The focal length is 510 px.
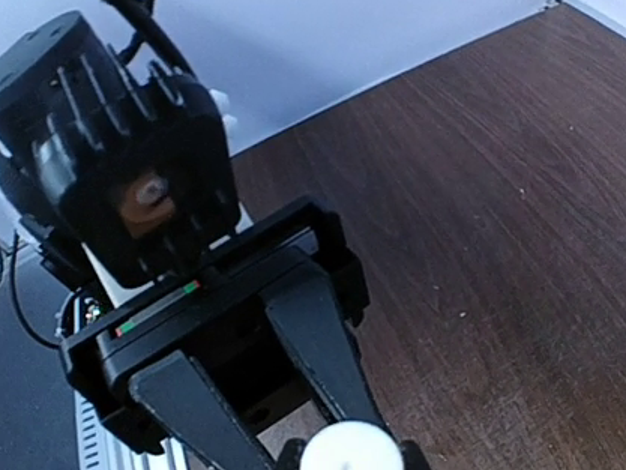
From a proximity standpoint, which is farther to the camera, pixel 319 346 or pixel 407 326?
pixel 407 326

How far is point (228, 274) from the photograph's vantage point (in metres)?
0.162

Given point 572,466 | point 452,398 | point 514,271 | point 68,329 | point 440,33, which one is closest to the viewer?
point 572,466

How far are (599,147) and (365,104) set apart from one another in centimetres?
31.0

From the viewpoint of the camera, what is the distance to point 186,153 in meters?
0.097

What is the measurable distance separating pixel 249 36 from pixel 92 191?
59.8 centimetres

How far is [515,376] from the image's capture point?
0.388 metres

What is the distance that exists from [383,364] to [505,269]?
0.465ft

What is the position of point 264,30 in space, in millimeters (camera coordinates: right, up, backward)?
(-65, 267, -632)

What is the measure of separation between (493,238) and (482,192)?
6.0cm

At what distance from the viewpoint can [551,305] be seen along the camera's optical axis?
1.350ft

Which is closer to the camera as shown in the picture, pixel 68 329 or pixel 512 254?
pixel 512 254

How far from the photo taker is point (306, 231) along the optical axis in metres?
0.171

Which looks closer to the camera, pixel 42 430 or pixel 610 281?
pixel 610 281

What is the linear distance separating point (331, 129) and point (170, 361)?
1.791 ft

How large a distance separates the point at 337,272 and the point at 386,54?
2.000 ft

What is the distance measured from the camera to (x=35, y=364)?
572 mm

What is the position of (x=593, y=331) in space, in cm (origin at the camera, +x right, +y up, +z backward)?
(23.6, -8.5, -38.2)

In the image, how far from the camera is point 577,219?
0.450 metres

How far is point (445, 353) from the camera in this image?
0.423 m

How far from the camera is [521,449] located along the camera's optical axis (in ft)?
1.147

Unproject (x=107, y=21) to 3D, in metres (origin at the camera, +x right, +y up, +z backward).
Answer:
(-0.257, 0.257, -0.555)

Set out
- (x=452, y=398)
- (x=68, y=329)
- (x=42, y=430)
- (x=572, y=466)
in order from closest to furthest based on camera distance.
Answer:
(x=572, y=466), (x=452, y=398), (x=42, y=430), (x=68, y=329)
